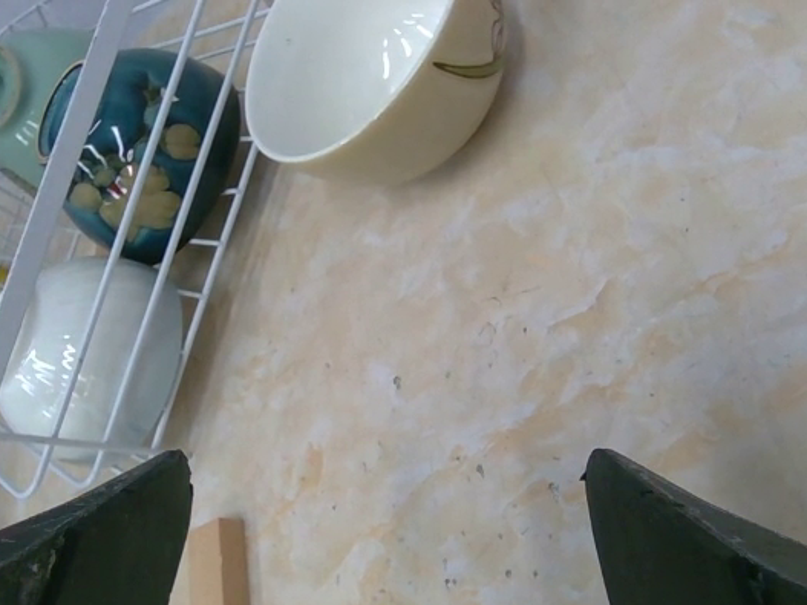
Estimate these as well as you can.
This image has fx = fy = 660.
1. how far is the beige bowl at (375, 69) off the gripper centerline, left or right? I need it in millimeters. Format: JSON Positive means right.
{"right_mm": -10}
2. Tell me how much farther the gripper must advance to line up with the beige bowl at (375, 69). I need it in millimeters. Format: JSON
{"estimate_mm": 225}
